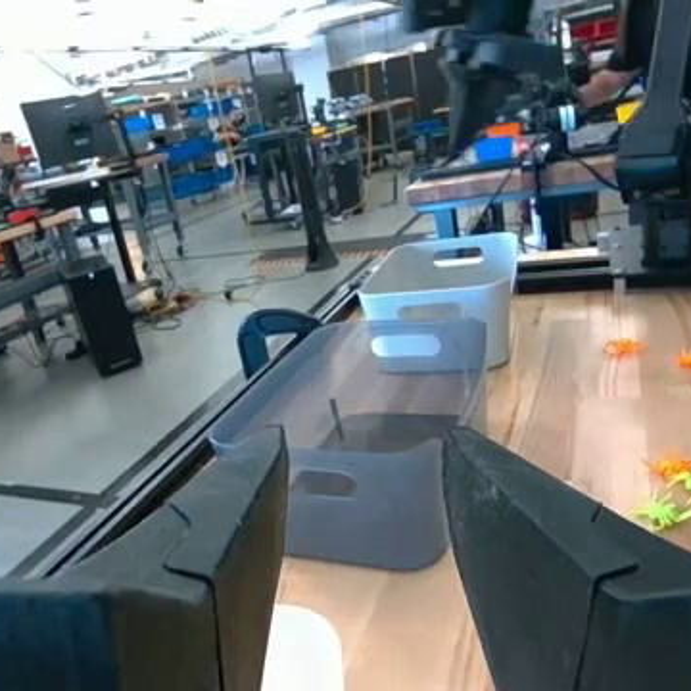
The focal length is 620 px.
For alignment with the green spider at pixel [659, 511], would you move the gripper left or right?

The answer is right.

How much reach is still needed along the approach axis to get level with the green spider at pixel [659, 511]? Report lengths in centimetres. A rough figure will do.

Close to 20 centimetres.

